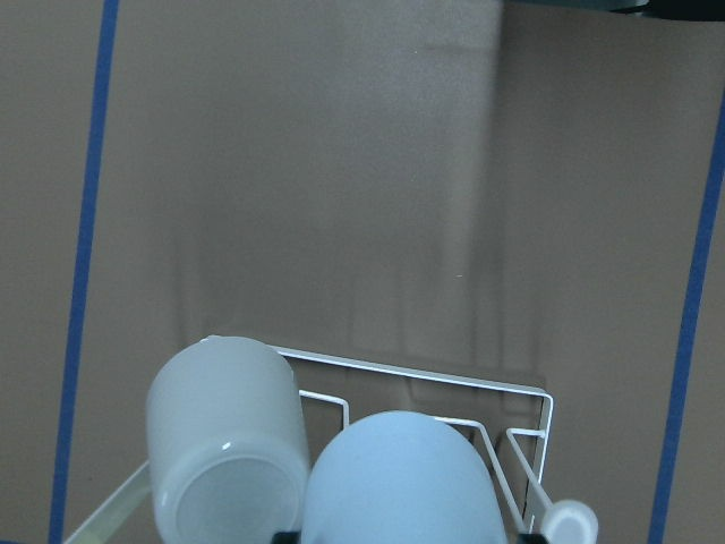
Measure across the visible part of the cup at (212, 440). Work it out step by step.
Physical size ≈ 6.5 cm
Opposite edges: (147, 440), (306, 440)
Size in the image = 306 - 147 = 159 px
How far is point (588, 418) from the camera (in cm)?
34.2
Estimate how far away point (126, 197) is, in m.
0.34
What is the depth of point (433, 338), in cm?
34.3
